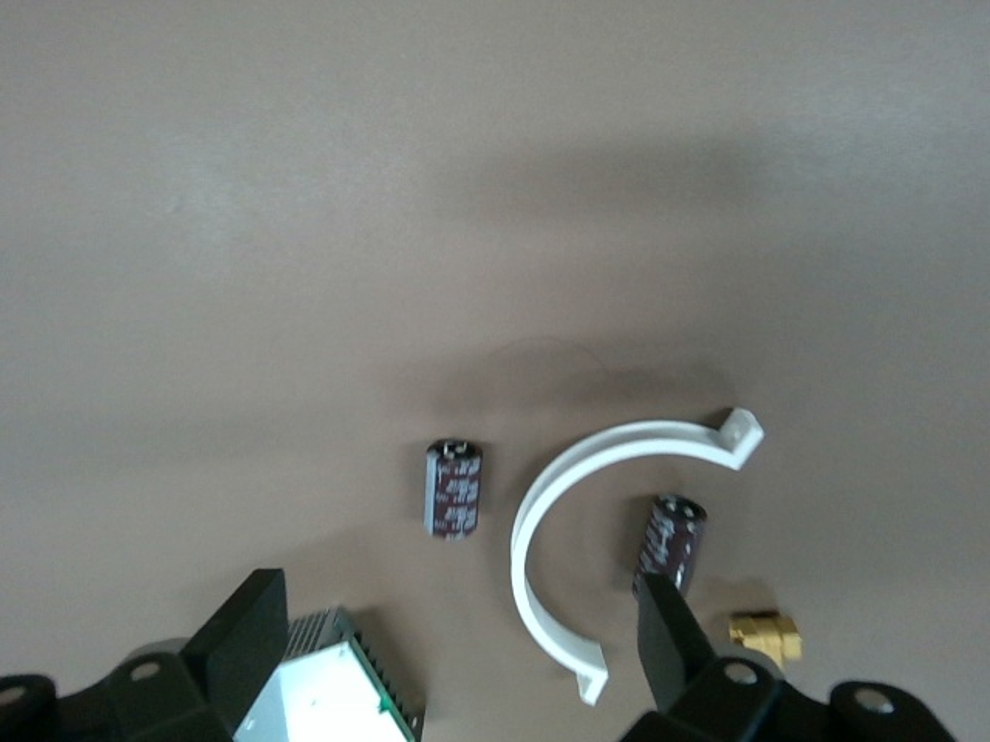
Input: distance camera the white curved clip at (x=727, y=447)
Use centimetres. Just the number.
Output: 31.7
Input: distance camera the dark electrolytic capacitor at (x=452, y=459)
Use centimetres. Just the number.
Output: 30.9
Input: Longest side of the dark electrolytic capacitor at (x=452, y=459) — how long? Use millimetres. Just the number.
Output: 52
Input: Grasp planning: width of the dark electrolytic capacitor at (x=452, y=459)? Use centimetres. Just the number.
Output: 2.8
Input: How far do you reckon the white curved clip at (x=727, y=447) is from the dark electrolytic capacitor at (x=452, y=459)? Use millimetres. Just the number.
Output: 146
